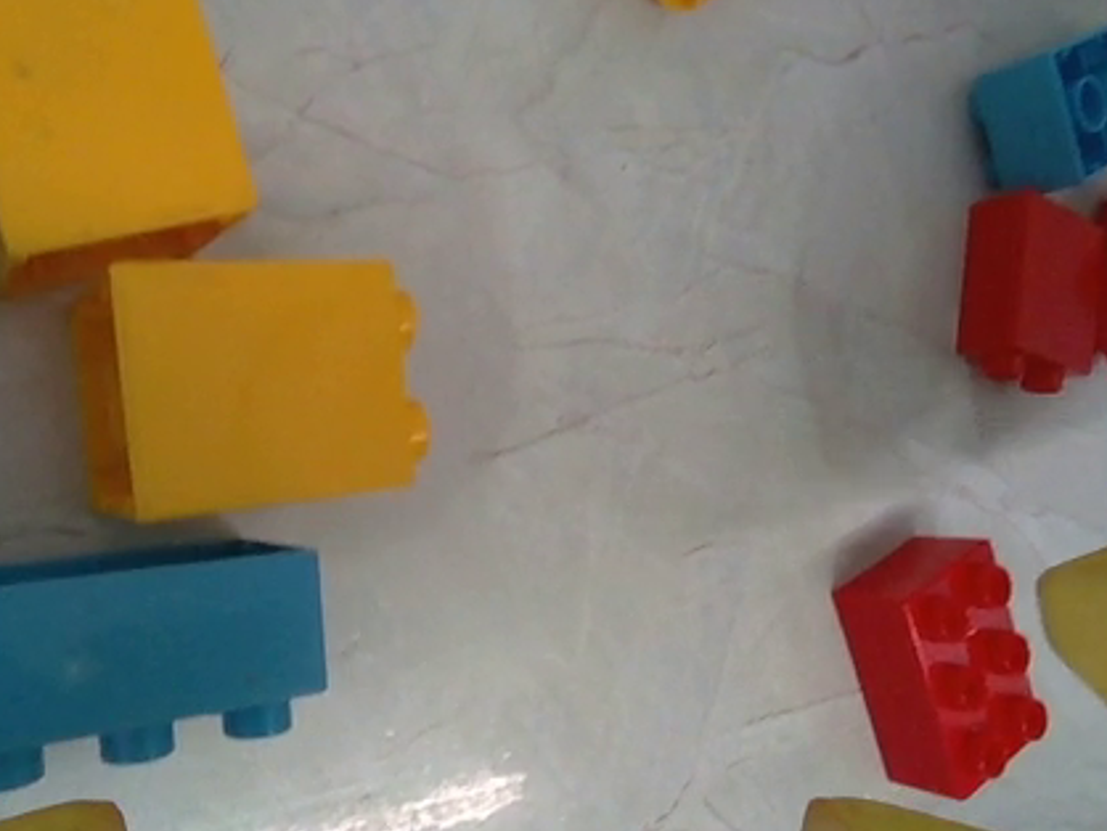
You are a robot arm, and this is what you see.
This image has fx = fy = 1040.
[request] Tell which is farther away: the red brick near (x=944, y=660) or the long blue brick near (x=35, y=676). Answer in a sentence.
[reply] The red brick is more distant.
[request] Can I get the width of the red brick near (x=944, y=660)? In centimeters, please. Tell me briefly.
[reply] roughly 3.6 cm
[request] Give me the direct distance from the long blue brick near (x=35, y=676) to the red brick near (x=944, y=660). In centimeters, please. Answer in a sentence.
[reply] I'd say 18.2 cm.
[request] How long is the red brick near (x=944, y=660) physically? In centimeters, please. Tell me briefly.
[reply] close to 5.5 cm
